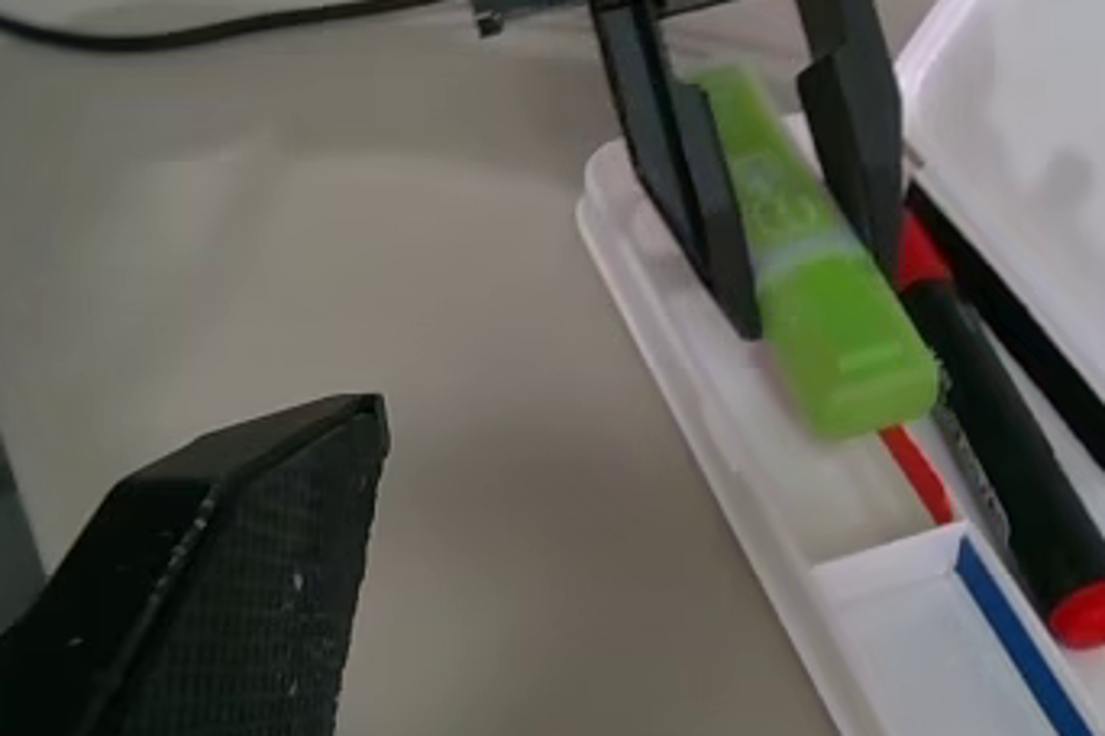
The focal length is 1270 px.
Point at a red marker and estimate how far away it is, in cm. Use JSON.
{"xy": [1071, 572], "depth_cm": 22.9}
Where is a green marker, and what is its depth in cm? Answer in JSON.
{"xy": [841, 334], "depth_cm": 24.3}
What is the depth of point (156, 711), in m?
0.063
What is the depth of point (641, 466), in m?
0.254
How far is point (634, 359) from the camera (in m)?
0.273
